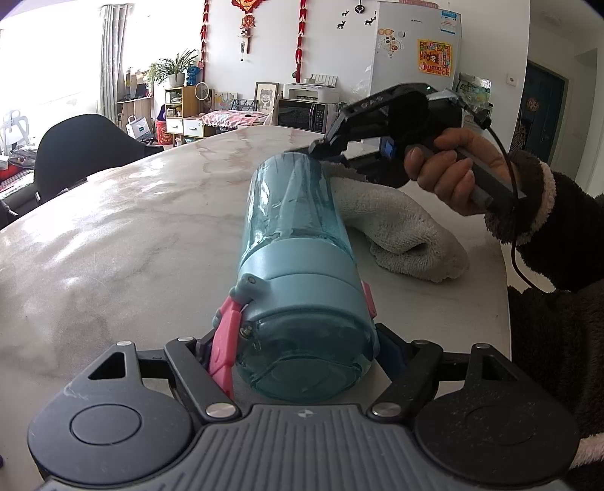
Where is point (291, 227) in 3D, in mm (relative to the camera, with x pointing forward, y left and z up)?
(141, 6, 17)

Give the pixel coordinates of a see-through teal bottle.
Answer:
[298,227]

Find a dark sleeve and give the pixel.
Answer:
(547, 227)

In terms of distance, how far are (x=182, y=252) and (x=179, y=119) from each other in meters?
3.395

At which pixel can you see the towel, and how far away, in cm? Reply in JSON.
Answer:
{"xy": [396, 223], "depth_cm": 22.2}

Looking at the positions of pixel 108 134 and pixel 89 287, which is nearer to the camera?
pixel 89 287

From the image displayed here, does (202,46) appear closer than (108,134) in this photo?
No

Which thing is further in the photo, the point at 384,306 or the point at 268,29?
the point at 268,29

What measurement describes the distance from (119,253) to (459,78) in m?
2.361

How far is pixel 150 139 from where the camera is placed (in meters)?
3.341

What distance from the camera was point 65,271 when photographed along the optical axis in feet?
0.718

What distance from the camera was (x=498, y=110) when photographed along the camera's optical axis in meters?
1.583

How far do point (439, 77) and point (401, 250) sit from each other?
1.925 m

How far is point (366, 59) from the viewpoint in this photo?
1.920 m

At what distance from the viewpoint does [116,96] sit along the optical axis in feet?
11.048

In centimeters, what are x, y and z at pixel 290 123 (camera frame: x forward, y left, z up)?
(233.2, 11.8, 126.1)

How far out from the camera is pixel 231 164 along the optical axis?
1.559ft

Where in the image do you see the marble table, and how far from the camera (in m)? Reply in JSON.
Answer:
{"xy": [113, 234], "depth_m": 0.277}

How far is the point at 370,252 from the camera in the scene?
0.862ft

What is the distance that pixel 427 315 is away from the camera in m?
0.204

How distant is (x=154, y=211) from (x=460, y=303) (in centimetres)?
36.3
